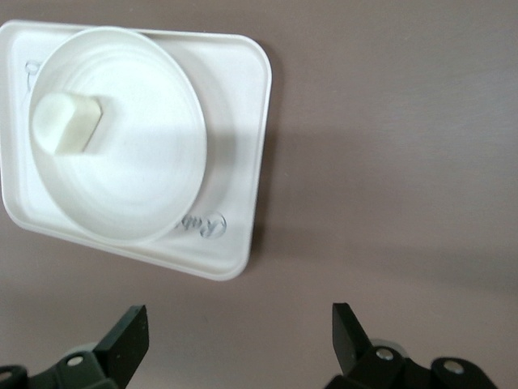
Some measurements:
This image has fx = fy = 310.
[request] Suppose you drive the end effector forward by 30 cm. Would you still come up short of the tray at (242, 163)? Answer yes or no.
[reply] No
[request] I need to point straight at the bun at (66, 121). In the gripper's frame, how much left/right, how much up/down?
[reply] 171 mm to the left and 114 mm up
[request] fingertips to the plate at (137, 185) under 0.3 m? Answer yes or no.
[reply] Yes
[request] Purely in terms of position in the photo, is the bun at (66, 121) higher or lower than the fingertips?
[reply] Higher
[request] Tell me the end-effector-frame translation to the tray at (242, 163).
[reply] 5 mm to the left, 75 mm up and 130 mm forward
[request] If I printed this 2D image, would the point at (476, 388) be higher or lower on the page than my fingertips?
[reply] Lower
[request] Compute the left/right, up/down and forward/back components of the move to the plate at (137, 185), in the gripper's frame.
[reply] 114 mm to the left, 51 mm up and 165 mm forward
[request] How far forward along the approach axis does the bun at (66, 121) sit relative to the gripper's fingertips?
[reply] 145 mm
